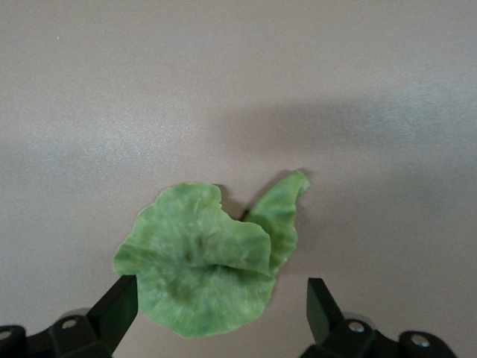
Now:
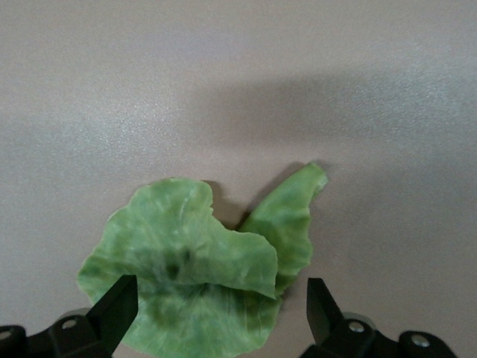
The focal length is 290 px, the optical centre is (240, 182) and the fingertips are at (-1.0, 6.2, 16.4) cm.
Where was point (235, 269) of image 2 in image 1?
[238, 252]
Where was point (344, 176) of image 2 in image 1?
[323, 181]
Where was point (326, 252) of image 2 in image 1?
[310, 241]
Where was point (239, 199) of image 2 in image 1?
[241, 198]
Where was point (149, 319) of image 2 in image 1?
[168, 295]
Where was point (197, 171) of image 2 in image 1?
[208, 177]
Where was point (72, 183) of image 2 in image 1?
[110, 185]
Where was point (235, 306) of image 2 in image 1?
[238, 284]
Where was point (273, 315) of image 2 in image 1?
[268, 291]
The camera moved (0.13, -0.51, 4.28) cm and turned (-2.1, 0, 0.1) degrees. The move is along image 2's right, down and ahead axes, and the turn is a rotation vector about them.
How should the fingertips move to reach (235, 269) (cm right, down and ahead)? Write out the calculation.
In image 1: (238, 252)
Lens distortion: small
Corrected for the turn = (238, 252) rotated by (2.1, 0, -0.1) degrees = (238, 241)
Disparity in y = 241 - 269 = -28 px
Pixels from centre = 241 - 182 = 59 px
Depth = (focal length * move down - pixels from centre * move ahead) / disparity = (290 * (-0.51) - 59 * 4.28) / (-28) = (-147.9 - 252.52) / (-28) = -400.42 / (-28) = 14.3 cm
Right of the camera = (x - centre x) * depth / focal length = (235 - 240) * 14.3 / 290 = -0.2 cm
Down from the camera = (y - centre y) * depth / focal length = (269 - 182) * 14.3 / 290 = 4.3 cm
From the fingertips = (right, down, depth) - fingertips = (-0.2, 4.3, 14.3) - (-1.0, 6.2, 16.4) = (0.8, -1.9, -2.1) cm
Would closing now pinch that exact spot? no
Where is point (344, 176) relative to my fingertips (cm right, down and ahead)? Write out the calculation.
In image 1: (323, 181)
Lens distortion: small
Corrected for the turn = (323, 181) rotated by (2.1, 0, -0.1) degrees = (323, 170)
Disparity in x = 323 - 344 = -21 px
Pixels from centre = 323 - 240 = 83 px
Depth = (focal length * move right - pixels from centre * move ahead) / disparity = (290 * 0.13 - 83 * 4.28) / (-21) = (37.7 - 355.24) / (-21) = -317.54 / (-21) = 15.1 cm
Right of the camera = (x - centre x) * depth / focal length = (344 - 240) * 15.1 / 290 = 5.4 cm
Down from the camera = (y - centre y) * depth / focal length = (176 - 182) * 15.1 / 290 = -0.3 cm
From the fingertips = (right, down, depth) - fingertips = (5.4, -0.3, 15.1) - (-1.0, 6.2, 16.4) = (6.4, -6.5, -1.3) cm
Would closing now pinch that exact spot? no
